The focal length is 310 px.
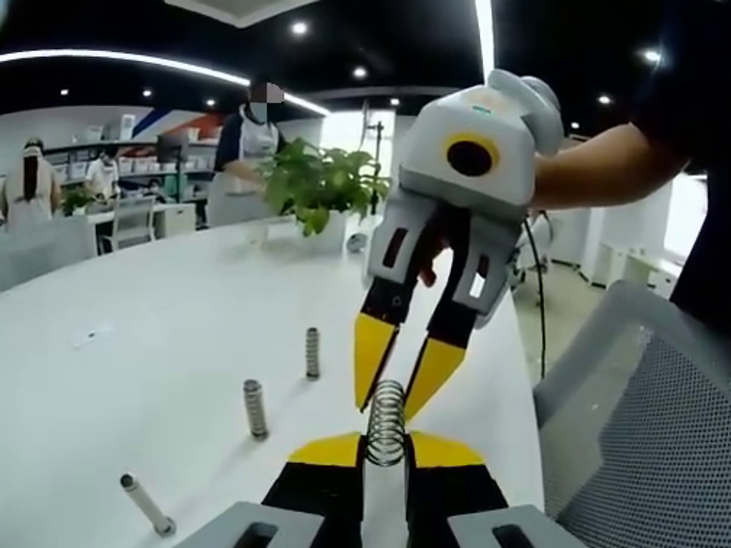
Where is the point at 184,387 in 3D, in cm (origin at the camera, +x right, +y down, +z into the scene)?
(-19.5, 11.6, 26.9)

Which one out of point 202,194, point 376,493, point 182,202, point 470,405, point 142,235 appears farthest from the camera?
point 202,194

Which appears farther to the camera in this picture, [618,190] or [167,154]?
[167,154]

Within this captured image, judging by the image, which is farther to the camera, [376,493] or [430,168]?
[376,493]

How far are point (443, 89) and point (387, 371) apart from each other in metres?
5.10

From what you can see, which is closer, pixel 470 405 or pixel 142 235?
pixel 470 405

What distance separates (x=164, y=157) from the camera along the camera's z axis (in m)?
3.18

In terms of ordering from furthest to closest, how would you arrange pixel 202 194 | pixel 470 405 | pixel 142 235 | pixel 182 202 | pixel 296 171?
pixel 202 194 > pixel 182 202 > pixel 142 235 > pixel 296 171 > pixel 470 405

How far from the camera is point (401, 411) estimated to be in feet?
0.43

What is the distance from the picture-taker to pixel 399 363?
35.3cm

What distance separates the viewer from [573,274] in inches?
176.27

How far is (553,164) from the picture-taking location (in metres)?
0.23

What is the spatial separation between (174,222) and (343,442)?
330.0 cm

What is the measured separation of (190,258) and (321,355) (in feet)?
2.02

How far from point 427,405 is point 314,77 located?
5232 millimetres

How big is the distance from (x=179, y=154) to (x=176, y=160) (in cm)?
8.6

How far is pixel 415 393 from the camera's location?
0.466 feet

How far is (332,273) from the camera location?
69.5cm

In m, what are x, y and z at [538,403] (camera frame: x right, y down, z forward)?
(0.205, 0.154, 0.299)

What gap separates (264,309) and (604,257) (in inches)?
200.37

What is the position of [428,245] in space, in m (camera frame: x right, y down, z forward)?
(0.038, -0.017, 0.181)

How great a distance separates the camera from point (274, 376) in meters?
0.31

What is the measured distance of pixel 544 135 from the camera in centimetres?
13.0
